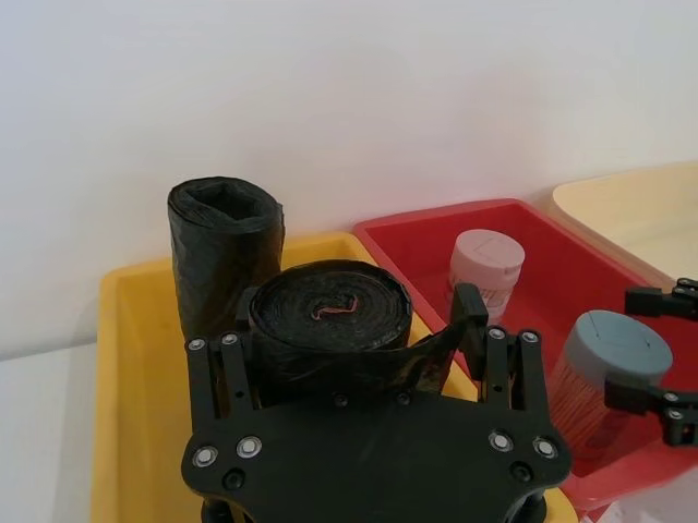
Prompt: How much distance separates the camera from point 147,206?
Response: Roughly 28 centimeters.

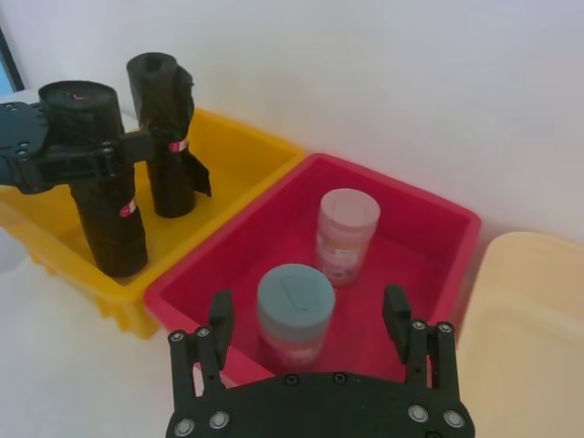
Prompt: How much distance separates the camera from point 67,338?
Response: Roughly 28 centimeters.

